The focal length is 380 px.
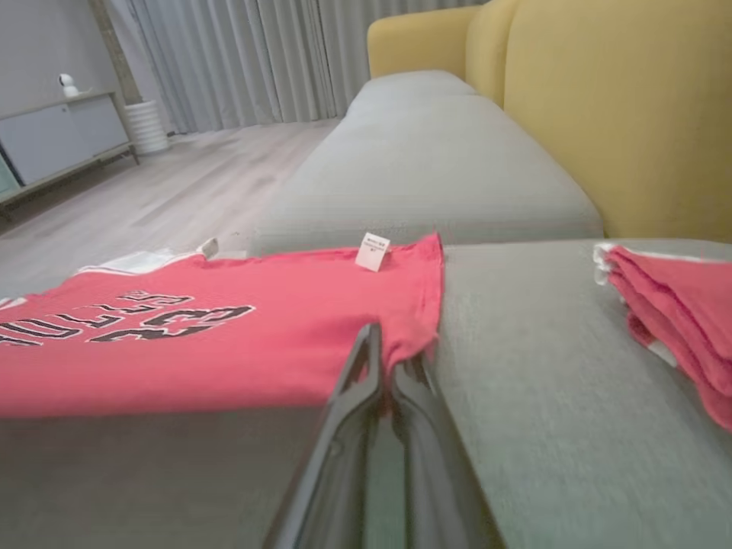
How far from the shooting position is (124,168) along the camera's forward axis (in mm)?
2811

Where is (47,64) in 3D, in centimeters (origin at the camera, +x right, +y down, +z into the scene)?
(-207.5, -137.0, 254.8)

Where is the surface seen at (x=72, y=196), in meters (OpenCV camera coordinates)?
(-1.770, -0.469, 2.342)

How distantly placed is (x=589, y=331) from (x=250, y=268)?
11.26 inches

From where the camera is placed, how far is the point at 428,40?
2431 millimetres

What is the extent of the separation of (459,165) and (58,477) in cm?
63.1

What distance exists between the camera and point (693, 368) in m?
0.175

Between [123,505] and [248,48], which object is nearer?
[123,505]

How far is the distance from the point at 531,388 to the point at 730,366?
9.4 cm

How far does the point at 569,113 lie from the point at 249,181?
1.700 meters

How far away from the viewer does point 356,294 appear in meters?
0.286

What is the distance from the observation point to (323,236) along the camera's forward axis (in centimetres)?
56.9

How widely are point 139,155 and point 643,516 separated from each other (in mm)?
3686

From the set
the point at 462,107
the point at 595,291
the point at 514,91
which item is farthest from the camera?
the point at 514,91

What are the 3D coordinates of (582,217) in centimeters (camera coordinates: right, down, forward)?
(31.0, -8.2, 52.8)

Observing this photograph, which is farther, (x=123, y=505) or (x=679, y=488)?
(x=123, y=505)

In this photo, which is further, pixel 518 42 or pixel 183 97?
pixel 183 97

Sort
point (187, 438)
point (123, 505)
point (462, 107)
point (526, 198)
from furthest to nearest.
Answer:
1. point (462, 107)
2. point (526, 198)
3. point (187, 438)
4. point (123, 505)

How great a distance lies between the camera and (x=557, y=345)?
239 mm

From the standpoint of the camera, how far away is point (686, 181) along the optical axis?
442 mm

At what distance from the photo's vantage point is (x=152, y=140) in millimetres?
3093

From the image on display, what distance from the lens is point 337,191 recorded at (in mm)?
632

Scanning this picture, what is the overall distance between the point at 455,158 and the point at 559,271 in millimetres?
411
